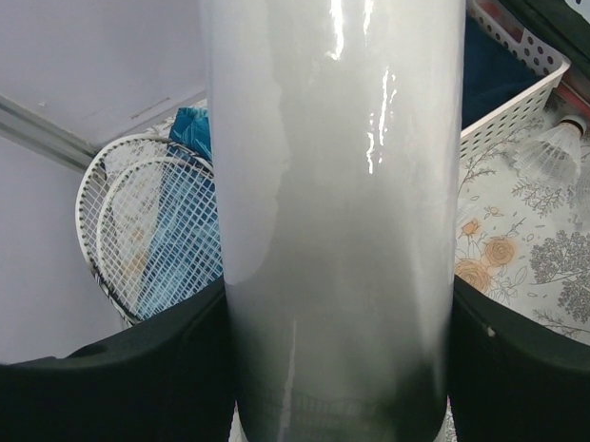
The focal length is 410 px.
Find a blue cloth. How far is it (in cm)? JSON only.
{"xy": [498, 77], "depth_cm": 40.7}
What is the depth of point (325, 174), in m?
0.08
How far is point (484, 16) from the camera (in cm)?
43.8
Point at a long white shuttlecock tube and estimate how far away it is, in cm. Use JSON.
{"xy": [335, 58], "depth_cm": 7.6}
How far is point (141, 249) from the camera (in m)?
0.47
